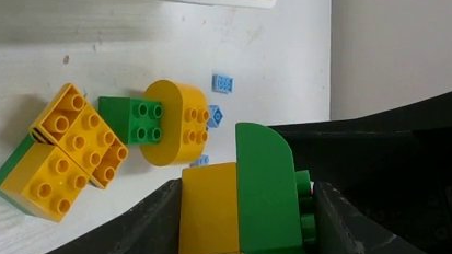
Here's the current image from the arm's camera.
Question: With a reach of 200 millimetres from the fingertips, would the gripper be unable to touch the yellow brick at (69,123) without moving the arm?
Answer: no

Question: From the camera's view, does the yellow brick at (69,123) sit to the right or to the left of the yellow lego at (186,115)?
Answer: left

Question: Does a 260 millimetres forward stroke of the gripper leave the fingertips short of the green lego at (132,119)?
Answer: no

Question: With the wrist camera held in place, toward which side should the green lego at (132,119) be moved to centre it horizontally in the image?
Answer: right

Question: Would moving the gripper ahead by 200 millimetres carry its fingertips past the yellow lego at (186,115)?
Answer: yes

